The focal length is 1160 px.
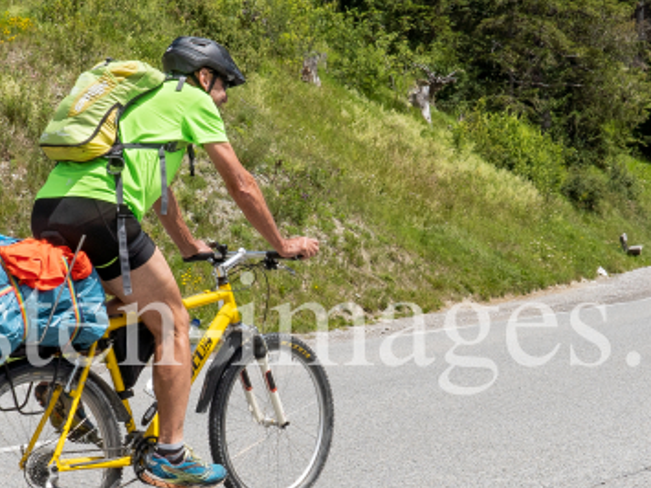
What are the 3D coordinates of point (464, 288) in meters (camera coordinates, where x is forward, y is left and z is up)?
(20.71, -2.49, -0.81)

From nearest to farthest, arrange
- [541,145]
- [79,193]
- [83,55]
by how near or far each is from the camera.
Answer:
[79,193]
[83,55]
[541,145]

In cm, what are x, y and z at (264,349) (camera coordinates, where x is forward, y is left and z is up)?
(583, 30, -53)

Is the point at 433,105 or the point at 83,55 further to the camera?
the point at 433,105

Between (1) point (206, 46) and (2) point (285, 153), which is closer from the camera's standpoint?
(1) point (206, 46)

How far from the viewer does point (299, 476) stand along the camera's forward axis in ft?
19.7

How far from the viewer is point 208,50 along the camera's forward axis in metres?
5.22

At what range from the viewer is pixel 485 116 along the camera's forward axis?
1356 inches

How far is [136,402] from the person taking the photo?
526 centimetres

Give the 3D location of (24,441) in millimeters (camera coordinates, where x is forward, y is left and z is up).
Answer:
(4778, 1239, -815)

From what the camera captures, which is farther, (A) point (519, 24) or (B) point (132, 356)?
(A) point (519, 24)

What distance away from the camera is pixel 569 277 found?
2459 cm

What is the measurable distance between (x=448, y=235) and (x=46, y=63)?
8131 millimetres

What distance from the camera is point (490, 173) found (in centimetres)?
2946

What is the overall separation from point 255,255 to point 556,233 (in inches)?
926

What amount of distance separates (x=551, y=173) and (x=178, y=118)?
29.2 metres

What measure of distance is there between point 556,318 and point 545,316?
0.46 meters

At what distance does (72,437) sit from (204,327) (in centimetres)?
113

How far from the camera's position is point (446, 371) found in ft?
36.2

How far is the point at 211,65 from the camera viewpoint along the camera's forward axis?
16.9 ft

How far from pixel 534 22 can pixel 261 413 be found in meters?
34.6

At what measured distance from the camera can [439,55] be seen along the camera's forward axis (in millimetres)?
36076

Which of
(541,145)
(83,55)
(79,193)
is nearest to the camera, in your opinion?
(79,193)
